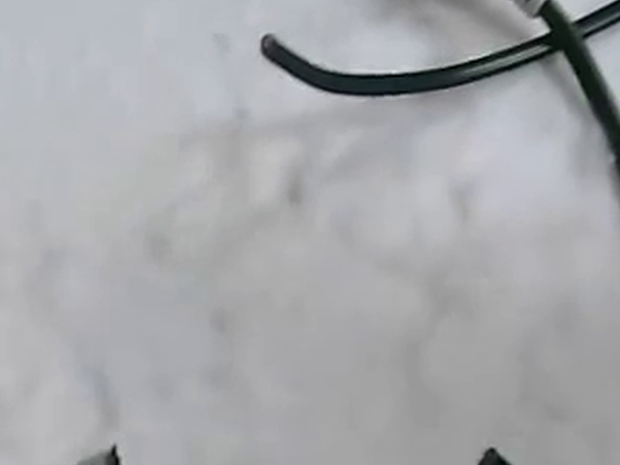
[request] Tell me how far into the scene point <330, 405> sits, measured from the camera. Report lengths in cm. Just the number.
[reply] 19.5
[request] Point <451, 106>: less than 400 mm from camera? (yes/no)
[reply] Yes
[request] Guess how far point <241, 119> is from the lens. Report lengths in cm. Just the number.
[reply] 23.0
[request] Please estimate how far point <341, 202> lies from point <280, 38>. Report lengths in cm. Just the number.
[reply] 5.0
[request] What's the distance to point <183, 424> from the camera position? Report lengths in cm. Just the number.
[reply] 19.8
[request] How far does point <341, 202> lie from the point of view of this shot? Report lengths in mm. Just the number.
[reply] 215
